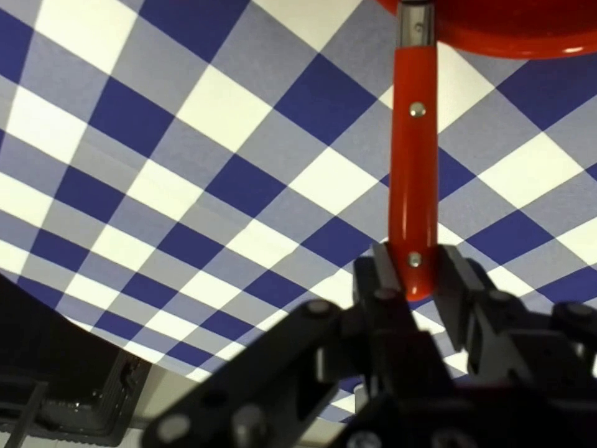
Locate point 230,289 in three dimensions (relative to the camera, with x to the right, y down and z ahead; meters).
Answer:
(-0.059, 0.057, 0.405)

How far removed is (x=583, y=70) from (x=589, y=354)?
6.47 inches

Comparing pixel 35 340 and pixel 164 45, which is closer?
pixel 164 45

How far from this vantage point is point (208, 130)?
0.920 feet

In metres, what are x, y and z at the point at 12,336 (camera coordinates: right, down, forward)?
(-0.700, 0.276, 1.170)

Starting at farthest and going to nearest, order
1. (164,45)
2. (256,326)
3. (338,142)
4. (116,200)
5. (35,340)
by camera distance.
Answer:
(35,340)
(256,326)
(116,200)
(338,142)
(164,45)

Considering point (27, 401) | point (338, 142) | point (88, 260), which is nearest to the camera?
point (338, 142)

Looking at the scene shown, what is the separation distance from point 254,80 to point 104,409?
3.535 ft

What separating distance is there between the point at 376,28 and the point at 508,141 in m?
0.099

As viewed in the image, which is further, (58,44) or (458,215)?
(458,215)

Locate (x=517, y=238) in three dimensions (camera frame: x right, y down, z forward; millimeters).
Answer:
(150, 10, 304)

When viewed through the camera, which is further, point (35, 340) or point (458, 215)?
point (35, 340)

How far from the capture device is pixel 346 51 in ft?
0.748

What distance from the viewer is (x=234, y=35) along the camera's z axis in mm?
233

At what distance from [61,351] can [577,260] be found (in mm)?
1159

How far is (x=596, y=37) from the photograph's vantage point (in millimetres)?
152

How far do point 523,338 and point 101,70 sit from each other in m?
0.254

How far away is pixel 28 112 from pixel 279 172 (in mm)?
159

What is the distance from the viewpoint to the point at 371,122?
0.256m

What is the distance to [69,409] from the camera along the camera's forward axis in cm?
106.3

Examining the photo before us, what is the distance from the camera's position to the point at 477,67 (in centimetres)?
22.1

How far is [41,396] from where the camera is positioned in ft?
3.490

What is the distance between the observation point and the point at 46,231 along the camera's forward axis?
38.3 cm
